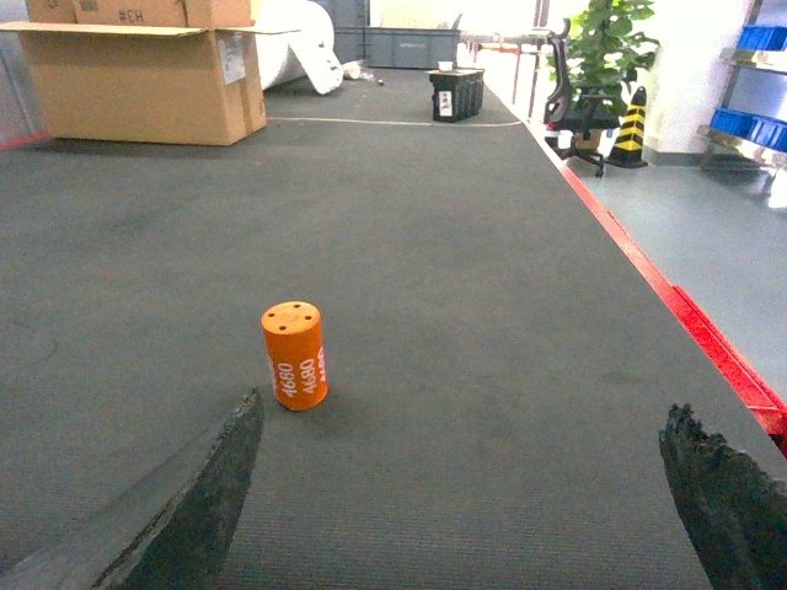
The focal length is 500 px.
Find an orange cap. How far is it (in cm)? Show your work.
Position in the image: (290, 325)
Edges: (287, 303), (307, 408)
Size in pixels = √((307 - 287)² + (408 - 303)²) = 107 px
Real size ≈ 8.9 cm
Distance from the camera = focal length × real size / size in pixels = 500 × 8.9 / 107 = 41.6 cm
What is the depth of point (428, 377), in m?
0.45
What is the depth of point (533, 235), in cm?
76.4
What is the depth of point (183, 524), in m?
0.07
